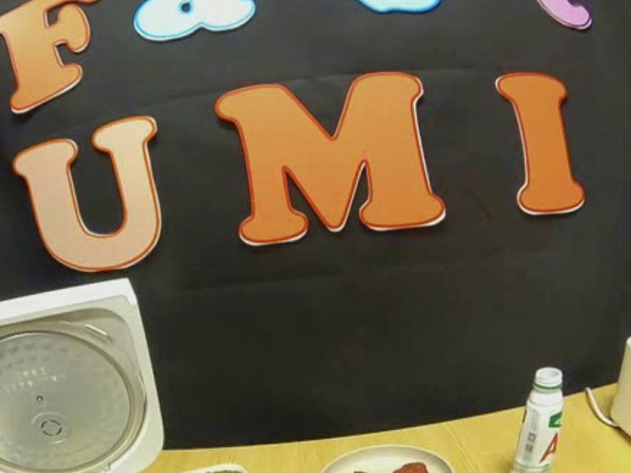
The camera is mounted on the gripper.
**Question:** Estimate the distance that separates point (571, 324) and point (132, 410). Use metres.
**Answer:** 0.756 m

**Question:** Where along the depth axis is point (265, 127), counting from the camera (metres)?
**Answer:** 0.753 m

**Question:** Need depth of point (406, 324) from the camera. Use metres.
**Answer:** 0.765 m

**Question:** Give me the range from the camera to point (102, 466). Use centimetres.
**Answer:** 38.4 cm

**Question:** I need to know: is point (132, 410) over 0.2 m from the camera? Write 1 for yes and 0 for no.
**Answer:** 1

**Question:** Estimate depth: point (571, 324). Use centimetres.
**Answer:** 75.2 cm

